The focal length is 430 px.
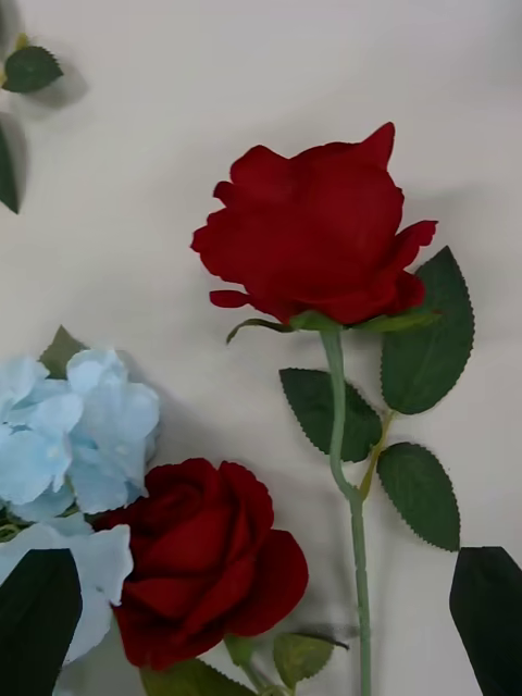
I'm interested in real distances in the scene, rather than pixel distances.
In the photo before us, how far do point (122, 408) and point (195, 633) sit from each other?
105 millimetres

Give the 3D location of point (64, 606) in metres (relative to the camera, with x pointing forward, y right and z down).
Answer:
(0.090, -0.041, 0.055)

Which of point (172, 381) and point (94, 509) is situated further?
point (172, 381)

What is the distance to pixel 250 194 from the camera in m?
0.143

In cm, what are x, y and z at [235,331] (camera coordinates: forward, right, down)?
(21.4, -1.0, -0.9)

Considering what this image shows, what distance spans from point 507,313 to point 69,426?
7.55 inches

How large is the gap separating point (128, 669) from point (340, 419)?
0.234 metres

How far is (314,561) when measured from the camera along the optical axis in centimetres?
22.4

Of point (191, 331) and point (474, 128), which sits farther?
point (191, 331)

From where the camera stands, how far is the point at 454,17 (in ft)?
0.573

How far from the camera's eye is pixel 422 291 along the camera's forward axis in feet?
0.543

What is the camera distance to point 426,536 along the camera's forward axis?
201 millimetres

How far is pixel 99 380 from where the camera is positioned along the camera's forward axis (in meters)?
0.192

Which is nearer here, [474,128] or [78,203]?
[474,128]

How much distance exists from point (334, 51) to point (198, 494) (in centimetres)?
21.2

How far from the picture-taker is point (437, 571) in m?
0.204

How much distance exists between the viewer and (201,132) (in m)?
0.214

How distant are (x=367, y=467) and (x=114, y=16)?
265 millimetres

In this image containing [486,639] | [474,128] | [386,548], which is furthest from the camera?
[386,548]

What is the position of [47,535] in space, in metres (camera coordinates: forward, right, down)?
(0.166, -0.081, 0.073)

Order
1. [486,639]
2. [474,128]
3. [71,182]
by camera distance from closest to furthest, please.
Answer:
[486,639] < [474,128] < [71,182]

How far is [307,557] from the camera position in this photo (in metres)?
0.225

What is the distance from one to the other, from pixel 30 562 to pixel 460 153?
20.7 centimetres
